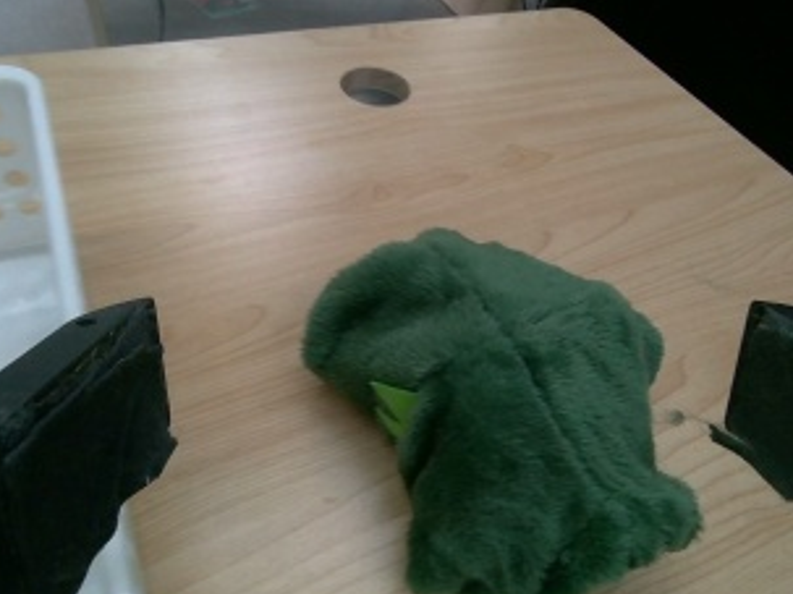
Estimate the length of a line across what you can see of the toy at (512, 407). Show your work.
Real size ≈ 10.9 cm
Endpoints: (400, 459), (661, 338)
Size in the image = √((661 − 400)² + (459 − 338)²) = 288 px
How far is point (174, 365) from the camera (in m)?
0.240
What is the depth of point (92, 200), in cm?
29.3
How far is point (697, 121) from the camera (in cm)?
42.9
